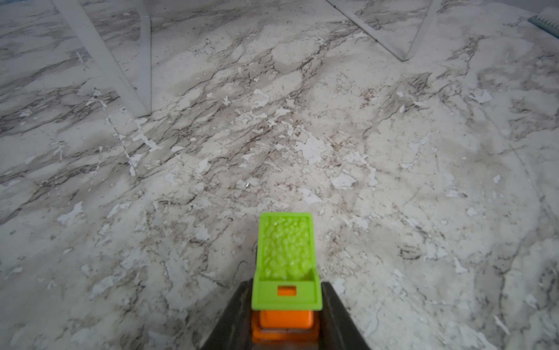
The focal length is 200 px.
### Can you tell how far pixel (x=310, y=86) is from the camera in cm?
Approx. 20.1 cm.

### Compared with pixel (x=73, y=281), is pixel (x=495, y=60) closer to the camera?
Nope.

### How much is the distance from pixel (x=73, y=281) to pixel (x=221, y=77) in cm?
Approx. 18.7 cm.

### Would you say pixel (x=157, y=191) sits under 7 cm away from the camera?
Nope.

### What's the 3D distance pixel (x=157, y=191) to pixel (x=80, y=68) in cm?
Approx. 18.9 cm.

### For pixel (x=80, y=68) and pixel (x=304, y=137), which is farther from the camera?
Pixel (x=80, y=68).

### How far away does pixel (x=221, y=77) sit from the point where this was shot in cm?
Approx. 20.5 cm.

